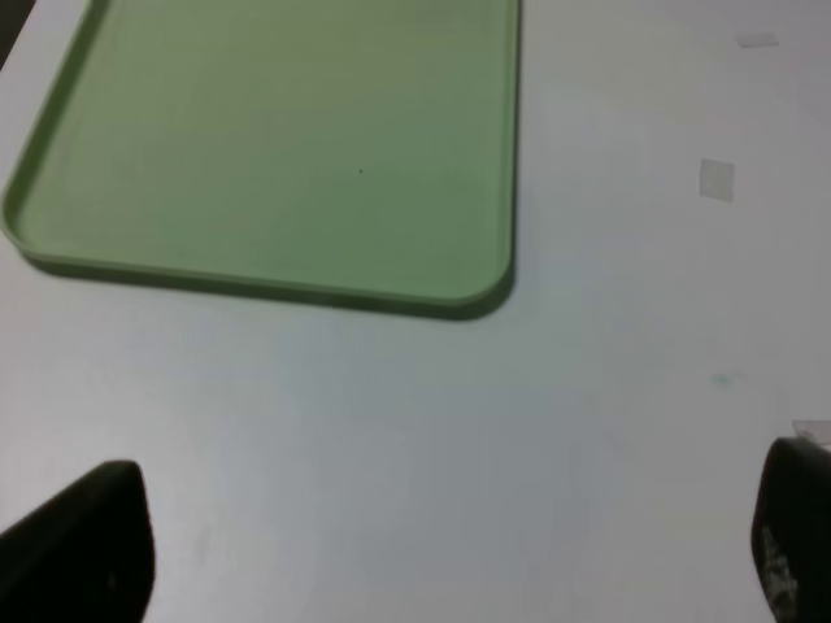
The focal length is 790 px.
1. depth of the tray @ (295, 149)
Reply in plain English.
It's about 43.2 cm away.
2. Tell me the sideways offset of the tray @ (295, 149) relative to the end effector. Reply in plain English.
It comes to 7.1 cm left.
